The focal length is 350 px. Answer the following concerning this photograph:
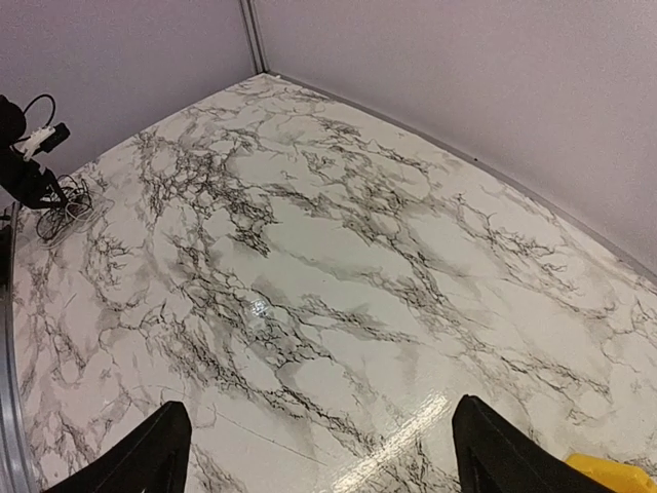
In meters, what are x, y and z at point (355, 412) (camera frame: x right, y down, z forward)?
(0.031, 0.145, 0.282)

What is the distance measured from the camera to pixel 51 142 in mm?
441

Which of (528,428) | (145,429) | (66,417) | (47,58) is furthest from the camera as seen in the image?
(47,58)

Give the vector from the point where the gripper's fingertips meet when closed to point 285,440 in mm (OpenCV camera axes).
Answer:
(-30, 116, 178)

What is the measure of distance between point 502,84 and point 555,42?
0.340 feet

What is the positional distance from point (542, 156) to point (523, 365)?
0.939ft

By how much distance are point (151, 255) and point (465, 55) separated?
514 mm

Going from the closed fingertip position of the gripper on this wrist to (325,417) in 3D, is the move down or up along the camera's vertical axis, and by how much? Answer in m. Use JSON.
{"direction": "down", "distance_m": 0.098}

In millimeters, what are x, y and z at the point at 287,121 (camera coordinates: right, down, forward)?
(-60, -228, 636)

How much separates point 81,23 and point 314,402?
85.3 cm

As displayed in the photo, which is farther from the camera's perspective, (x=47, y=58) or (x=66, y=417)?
(x=47, y=58)

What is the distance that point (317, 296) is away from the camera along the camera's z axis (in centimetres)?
36.9

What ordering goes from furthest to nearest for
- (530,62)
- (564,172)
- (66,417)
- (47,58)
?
1. (47,58)
2. (564,172)
3. (530,62)
4. (66,417)

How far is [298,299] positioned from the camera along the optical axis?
0.369m

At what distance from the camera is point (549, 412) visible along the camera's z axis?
247mm

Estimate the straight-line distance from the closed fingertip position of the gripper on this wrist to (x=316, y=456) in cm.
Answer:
20.8

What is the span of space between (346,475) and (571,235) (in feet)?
1.248

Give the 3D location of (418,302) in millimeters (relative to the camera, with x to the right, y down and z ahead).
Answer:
(100, 60, 348)

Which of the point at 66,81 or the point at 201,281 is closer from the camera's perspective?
the point at 201,281

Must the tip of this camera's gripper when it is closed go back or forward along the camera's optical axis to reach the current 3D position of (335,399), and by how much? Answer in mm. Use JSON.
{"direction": "forward", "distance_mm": 199}

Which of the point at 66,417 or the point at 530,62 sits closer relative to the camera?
the point at 66,417

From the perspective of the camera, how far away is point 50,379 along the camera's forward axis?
0.325 meters

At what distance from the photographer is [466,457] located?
3.40 inches

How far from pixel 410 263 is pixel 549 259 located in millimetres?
172

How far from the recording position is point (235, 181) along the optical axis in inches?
20.75

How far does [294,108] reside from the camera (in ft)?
2.202

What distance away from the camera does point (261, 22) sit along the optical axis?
30.63 inches
